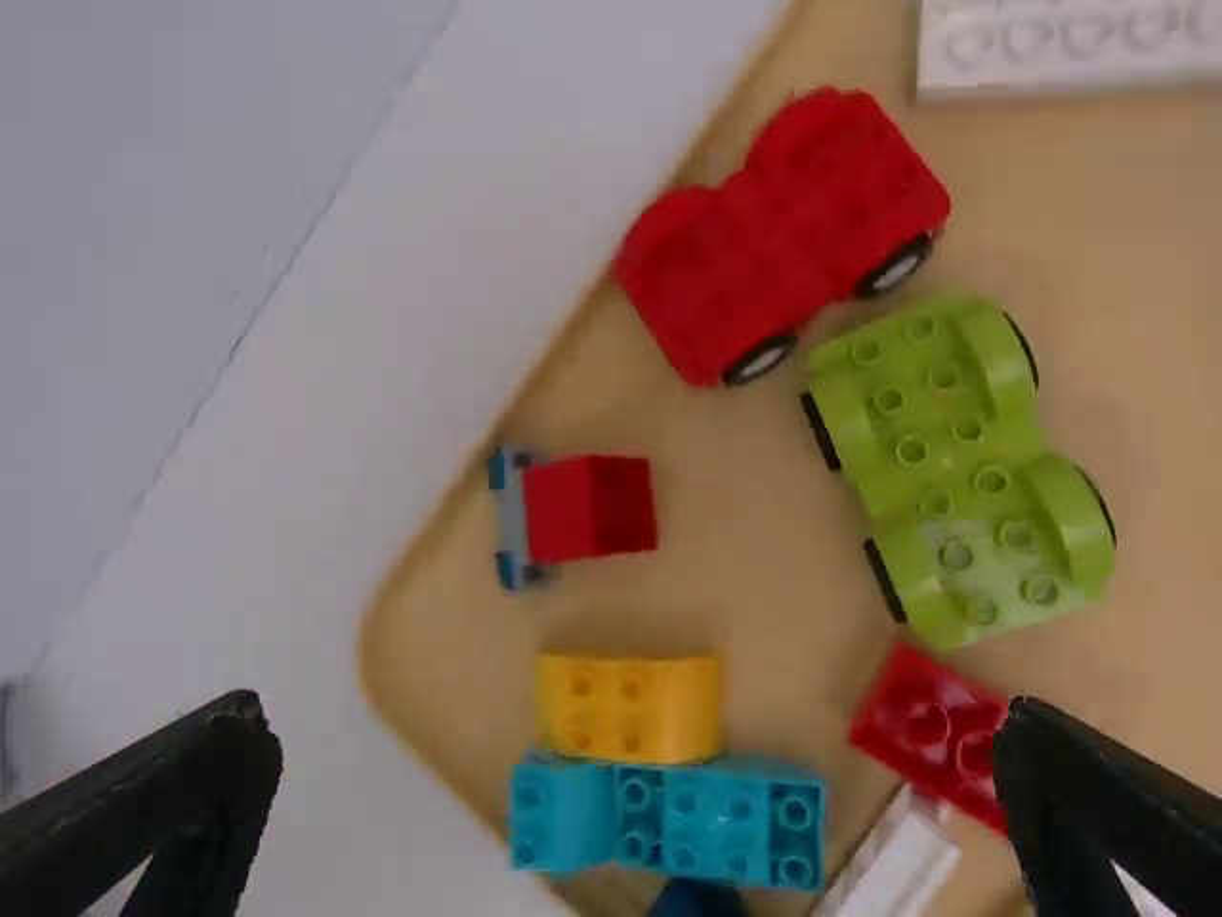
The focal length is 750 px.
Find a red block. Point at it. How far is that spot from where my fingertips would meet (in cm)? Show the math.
Where the fingertips would meet: pixel (631, 736), depth ≈ 9.5 cm
Red block: pixel (930, 734), depth ≈ 20.9 cm
Ahead = object depth - fingertip depth = 20.9 - 9.5 = 11.4 cm
Right of the fingertips ≈ 8.5 cm
Down from the fingertips ≈ 4.2 cm
Total distance = √(ahead² + right² + down²) = √(11.4² + 8.5² + 4.2²) = 14.8 cm
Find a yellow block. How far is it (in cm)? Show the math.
Position in the image: (631, 709)
Edge pixels: (534, 707), (720, 710)
Size in the image = √((720 - 534)² + (710 - 707)²) = 186 px
Real size ≈ 6.3 cm
Depth = focal length · real size / size in the image = 750 · 6.3 / 186 = 25.4 cm
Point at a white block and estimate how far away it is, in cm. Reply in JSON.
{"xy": [1070, 42], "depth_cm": 21.9}
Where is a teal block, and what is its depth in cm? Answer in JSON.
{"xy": [669, 824], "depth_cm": 23.4}
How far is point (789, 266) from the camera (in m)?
0.228
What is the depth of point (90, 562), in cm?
33.9
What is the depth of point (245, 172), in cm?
32.4
